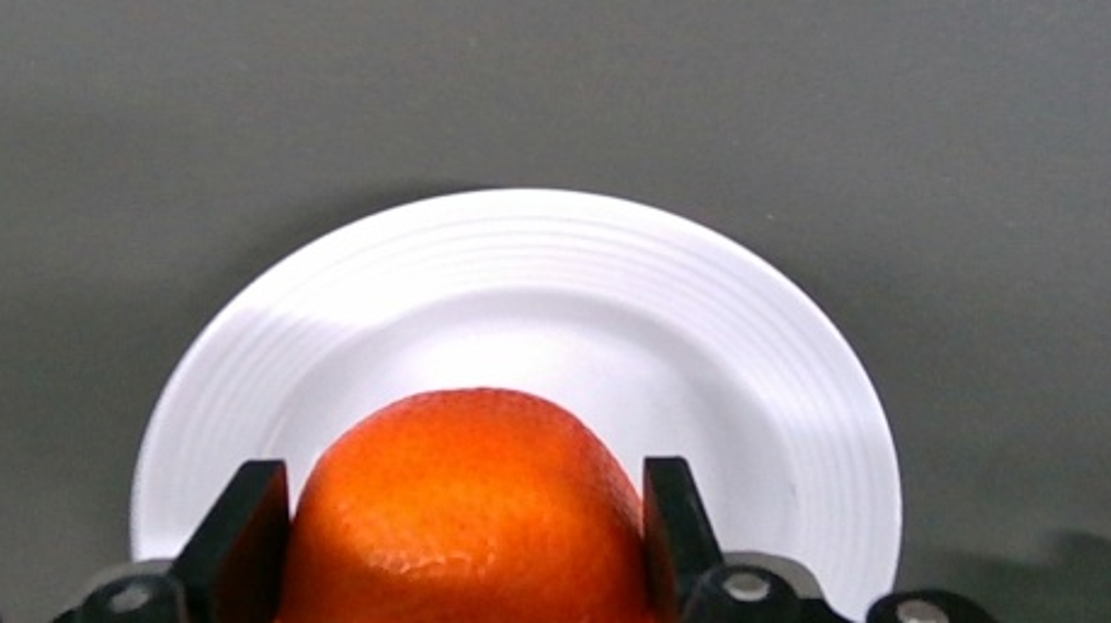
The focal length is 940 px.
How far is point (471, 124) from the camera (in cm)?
27.1
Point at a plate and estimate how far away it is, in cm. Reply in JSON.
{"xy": [612, 309], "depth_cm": 26.2}
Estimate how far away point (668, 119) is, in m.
0.272
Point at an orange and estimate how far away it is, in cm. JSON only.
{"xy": [462, 614], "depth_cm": 13.4}
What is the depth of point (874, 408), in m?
0.260
